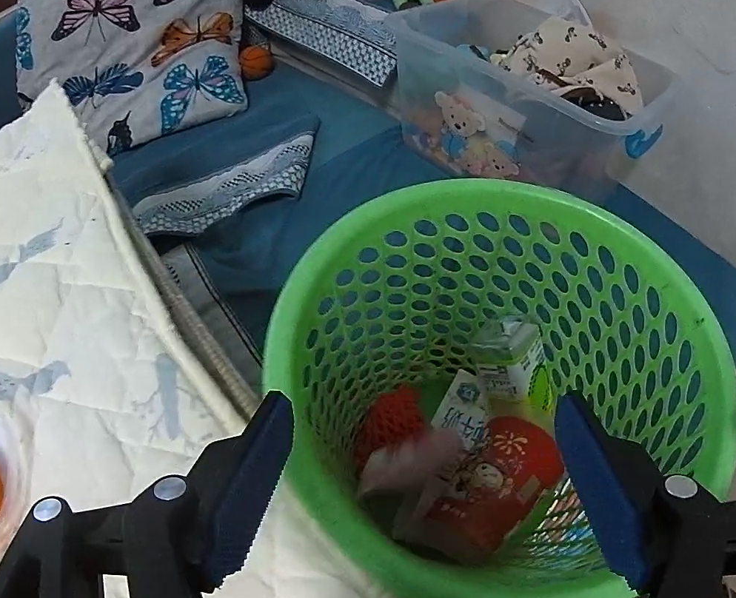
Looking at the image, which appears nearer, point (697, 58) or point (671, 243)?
point (697, 58)

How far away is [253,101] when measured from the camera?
3.083ft

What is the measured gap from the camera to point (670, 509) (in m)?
0.063

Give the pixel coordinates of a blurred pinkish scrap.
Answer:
[408, 455]

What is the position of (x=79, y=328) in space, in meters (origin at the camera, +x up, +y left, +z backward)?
(-0.019, 0.175, -0.236)

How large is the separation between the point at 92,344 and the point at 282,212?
0.512 meters

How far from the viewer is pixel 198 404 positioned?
0.208 meters

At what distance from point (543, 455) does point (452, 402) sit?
122 mm

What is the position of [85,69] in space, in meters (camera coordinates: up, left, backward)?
(0.496, 0.651, -0.783)

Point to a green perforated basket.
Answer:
[497, 592]

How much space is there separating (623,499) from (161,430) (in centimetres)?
20.0

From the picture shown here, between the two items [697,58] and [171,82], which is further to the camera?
[171,82]

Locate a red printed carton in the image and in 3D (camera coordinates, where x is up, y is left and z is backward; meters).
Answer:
(497, 481), at (-0.128, -0.087, -0.290)

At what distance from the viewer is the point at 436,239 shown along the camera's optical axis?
1.033 feet

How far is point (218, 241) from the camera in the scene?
2.235 ft

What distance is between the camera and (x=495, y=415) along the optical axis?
34.6 centimetres

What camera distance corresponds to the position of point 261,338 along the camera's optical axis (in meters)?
0.583

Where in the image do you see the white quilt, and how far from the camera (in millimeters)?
(52,296), 249 millimeters

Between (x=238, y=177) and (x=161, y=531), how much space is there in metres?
0.770

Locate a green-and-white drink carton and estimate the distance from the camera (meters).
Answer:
(515,366), 0.328 meters

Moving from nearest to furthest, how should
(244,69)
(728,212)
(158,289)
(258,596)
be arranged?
(258,596), (158,289), (728,212), (244,69)

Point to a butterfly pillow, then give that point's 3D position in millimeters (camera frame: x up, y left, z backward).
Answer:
(141, 52), at (544, 531, -832)

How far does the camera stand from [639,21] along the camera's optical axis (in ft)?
1.842
